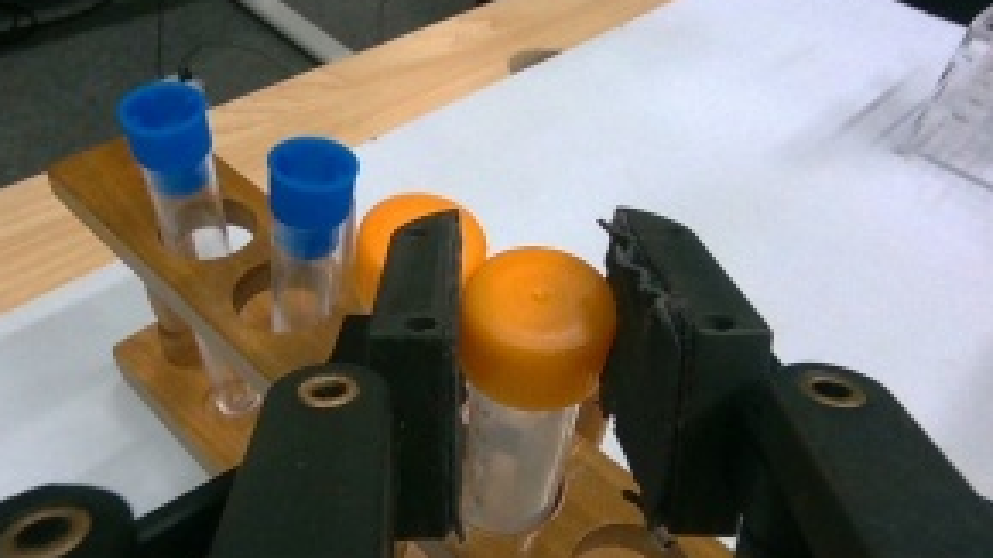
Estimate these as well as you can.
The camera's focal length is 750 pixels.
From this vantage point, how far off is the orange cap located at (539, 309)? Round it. Approximately 9 cm.
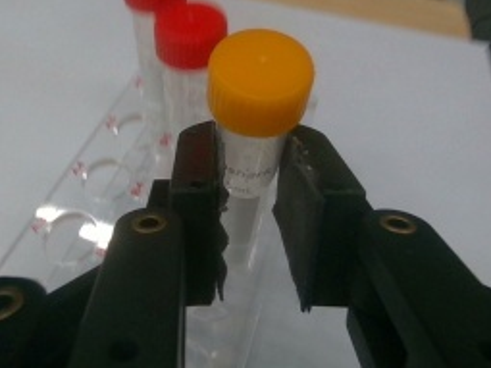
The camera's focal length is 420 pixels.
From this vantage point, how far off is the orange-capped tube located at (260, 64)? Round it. Approximately 7 cm.
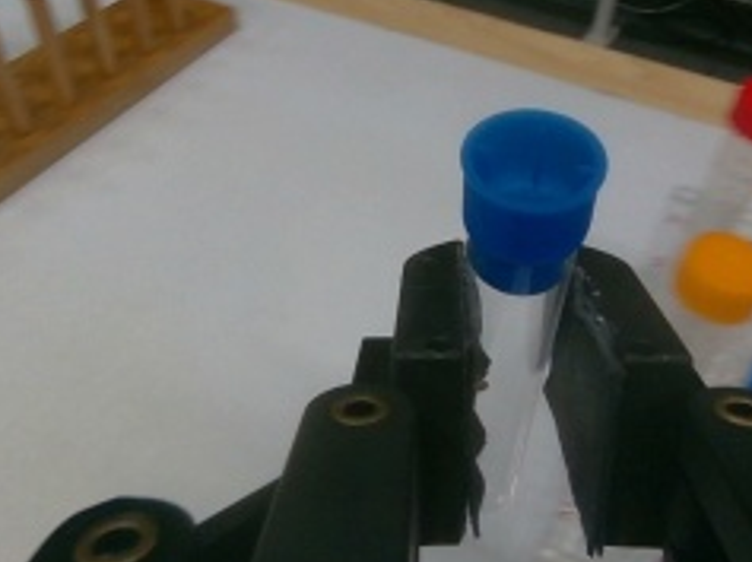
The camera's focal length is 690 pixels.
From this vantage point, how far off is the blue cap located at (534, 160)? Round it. Approximately 7 cm.
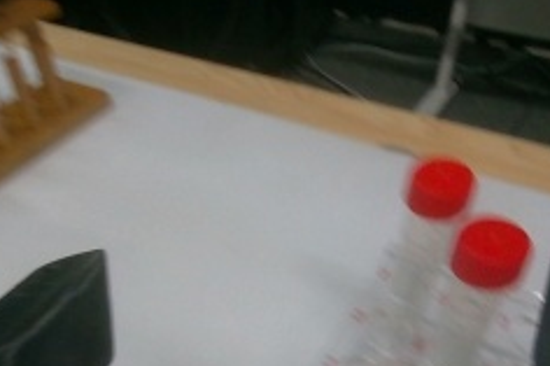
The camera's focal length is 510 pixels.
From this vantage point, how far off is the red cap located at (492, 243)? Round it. Approximately 14 cm.
